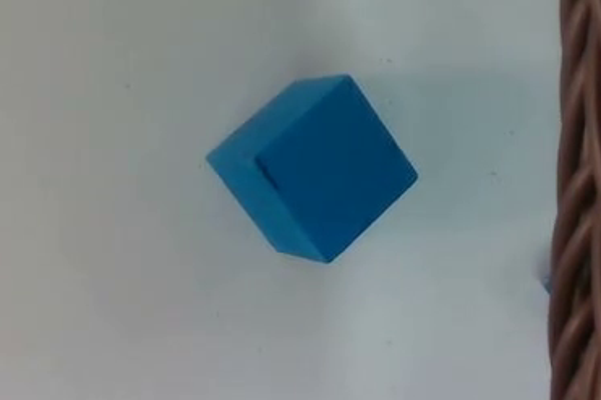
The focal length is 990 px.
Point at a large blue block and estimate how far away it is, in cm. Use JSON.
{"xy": [313, 167], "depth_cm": 35.1}
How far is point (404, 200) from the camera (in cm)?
42.5
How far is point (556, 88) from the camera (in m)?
0.46
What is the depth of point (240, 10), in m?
0.39
